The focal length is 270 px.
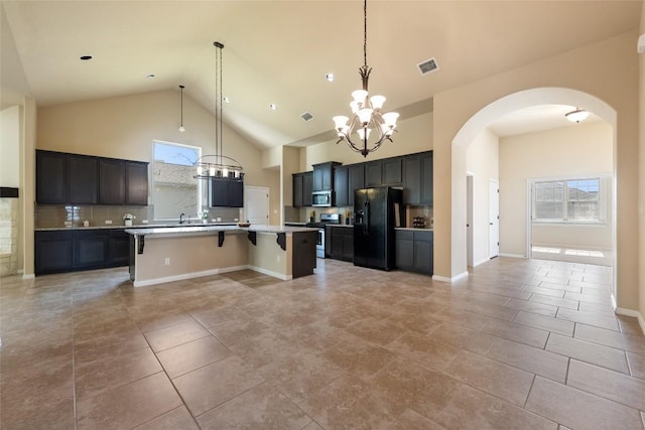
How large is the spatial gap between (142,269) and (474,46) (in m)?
6.14

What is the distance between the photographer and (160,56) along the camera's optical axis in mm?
5156

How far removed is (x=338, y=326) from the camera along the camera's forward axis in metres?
3.01

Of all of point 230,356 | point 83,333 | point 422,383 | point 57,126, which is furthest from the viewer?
point 57,126

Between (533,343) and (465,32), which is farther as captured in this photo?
(465,32)

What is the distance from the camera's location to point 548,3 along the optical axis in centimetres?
307

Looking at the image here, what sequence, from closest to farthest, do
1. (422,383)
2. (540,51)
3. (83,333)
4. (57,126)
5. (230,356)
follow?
(422,383), (230,356), (83,333), (540,51), (57,126)

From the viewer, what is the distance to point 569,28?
3.29 meters

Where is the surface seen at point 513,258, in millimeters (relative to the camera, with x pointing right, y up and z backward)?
(5107, -1159, -7324)

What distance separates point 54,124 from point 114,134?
102 centimetres

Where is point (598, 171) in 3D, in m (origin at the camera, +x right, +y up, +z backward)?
(6.56, 1.03, -6.52)

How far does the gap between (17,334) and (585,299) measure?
6930 mm

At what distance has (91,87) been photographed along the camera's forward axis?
5.44 m

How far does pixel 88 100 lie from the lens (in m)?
6.16

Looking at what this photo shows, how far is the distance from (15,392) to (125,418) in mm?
978

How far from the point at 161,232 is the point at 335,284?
3068 millimetres

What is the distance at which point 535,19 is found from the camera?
10.8 feet

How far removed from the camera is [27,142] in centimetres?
507

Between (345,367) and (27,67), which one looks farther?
(27,67)

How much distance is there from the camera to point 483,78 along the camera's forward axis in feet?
14.1

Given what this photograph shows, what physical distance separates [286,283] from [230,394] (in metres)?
2.88

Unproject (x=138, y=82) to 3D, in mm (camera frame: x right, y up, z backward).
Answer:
(-4037, 2920, -6012)
